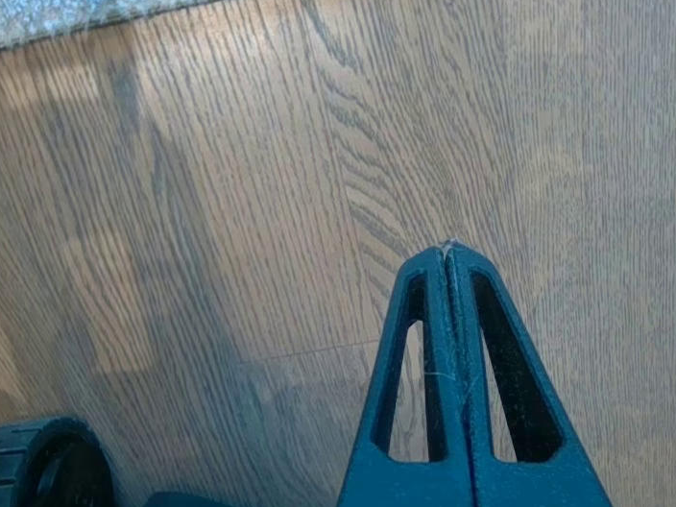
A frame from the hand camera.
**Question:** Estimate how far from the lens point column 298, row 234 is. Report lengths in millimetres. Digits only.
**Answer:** 481

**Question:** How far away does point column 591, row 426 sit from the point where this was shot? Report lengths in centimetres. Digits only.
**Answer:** 50.7

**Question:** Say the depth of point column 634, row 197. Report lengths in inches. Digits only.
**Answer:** 17.2

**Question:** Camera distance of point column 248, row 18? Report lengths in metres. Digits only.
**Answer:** 0.430

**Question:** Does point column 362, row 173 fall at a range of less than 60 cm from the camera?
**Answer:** Yes.

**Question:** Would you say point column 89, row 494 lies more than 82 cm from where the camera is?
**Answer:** No.

